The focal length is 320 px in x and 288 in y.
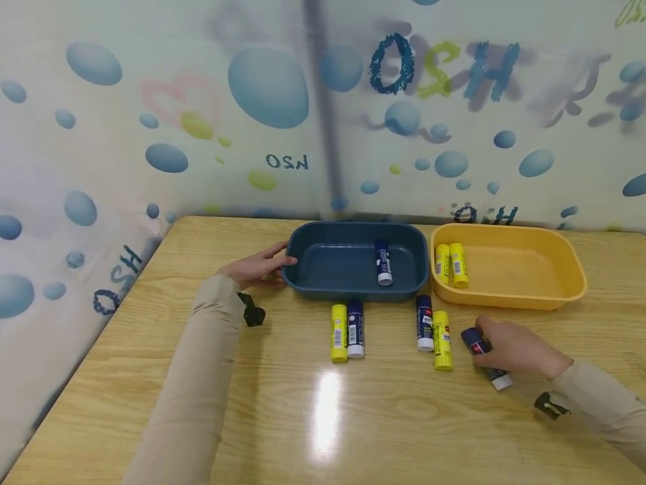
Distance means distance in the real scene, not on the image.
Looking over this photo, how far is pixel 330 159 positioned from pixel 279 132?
0.097 meters

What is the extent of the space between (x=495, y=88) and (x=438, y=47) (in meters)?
0.102

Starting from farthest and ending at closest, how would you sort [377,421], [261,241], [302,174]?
[261,241], [302,174], [377,421]

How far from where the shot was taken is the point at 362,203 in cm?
66.3

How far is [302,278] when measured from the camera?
59.3cm

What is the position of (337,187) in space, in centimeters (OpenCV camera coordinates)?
(2.9, -12.0, 63.1)

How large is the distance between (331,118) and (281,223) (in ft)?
0.957

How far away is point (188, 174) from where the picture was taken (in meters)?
0.657

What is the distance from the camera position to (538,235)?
0.542 m

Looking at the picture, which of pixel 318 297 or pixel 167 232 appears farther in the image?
pixel 167 232

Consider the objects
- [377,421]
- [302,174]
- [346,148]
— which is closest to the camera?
[377,421]

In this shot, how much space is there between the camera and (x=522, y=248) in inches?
21.73

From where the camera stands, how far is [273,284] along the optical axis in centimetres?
60.0

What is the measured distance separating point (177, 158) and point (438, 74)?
1.570ft

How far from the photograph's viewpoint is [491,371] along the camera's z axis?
1.412ft

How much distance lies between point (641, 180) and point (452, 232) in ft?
1.034

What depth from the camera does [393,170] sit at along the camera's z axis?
1.935 ft

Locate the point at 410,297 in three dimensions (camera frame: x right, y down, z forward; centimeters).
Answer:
(15.0, 10.4, 53.5)

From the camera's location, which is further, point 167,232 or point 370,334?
point 167,232

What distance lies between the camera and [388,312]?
1.744ft

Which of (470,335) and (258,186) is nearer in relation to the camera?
(470,335)

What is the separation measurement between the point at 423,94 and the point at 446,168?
156 mm

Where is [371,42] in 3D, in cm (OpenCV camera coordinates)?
(6.4, -29.0, 41.2)
